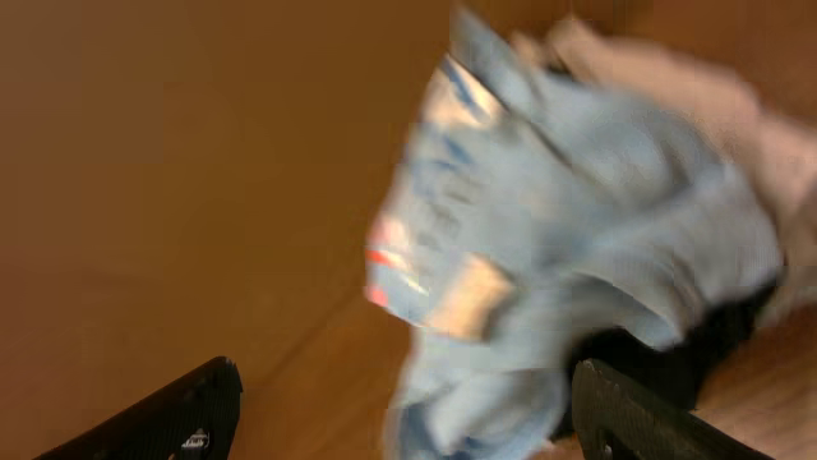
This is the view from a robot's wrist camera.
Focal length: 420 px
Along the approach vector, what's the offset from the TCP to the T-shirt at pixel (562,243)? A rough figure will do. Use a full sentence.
In the gripper's forward direction, the gap from the tips to the T-shirt at pixel (562,243) measures 10 cm.
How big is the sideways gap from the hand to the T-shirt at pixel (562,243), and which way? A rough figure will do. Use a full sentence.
The horizontal offset in the image from the tool tip to the T-shirt at pixel (562,243) is 7 cm right.
